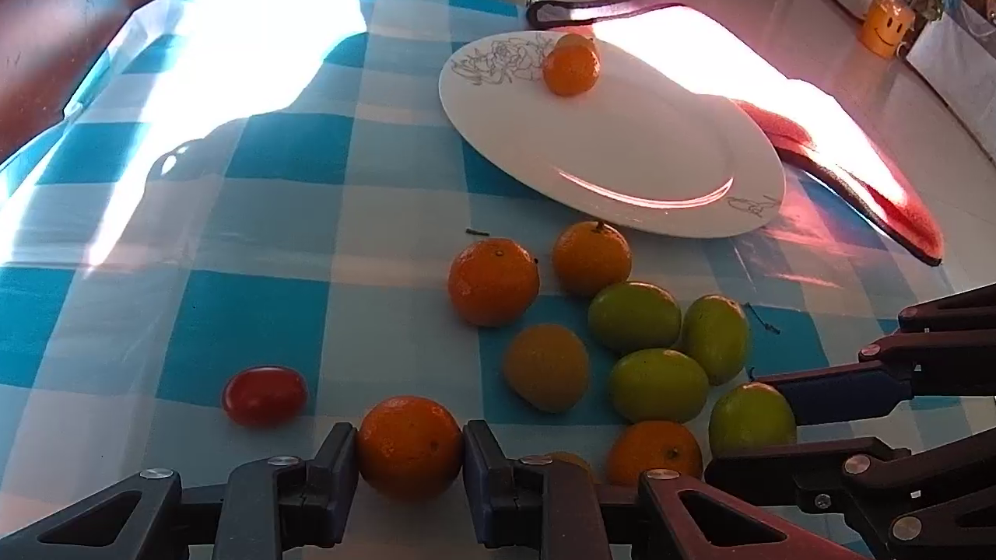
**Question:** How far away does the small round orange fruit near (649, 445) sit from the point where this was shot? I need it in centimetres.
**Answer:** 16.2 cm

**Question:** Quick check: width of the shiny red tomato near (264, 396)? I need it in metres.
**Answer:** 0.019 m

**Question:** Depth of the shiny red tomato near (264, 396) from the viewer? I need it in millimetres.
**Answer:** 174 mm

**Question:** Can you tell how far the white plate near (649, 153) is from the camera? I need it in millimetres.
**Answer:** 291 mm

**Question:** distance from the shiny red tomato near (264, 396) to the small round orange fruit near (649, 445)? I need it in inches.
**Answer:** 4.7 in

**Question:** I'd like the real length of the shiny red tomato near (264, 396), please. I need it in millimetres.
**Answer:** 27 mm

